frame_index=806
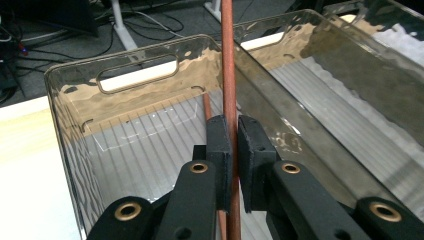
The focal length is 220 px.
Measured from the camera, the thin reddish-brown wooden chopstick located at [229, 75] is 11 centimetres away.
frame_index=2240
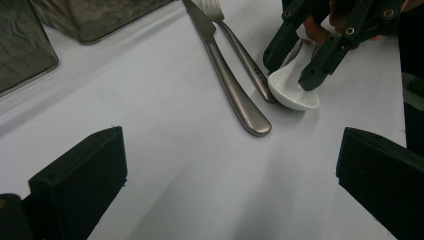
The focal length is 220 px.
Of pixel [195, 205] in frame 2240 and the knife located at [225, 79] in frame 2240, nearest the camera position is pixel [195, 205] in frame 2240.
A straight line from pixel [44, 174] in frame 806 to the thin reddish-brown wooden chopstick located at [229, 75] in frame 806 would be 20 centimetres long.
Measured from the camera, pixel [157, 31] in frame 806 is 149 centimetres away.
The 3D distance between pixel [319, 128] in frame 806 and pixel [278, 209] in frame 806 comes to 13 centimetres.
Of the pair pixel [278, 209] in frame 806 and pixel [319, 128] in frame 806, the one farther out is pixel [319, 128] in frame 806.
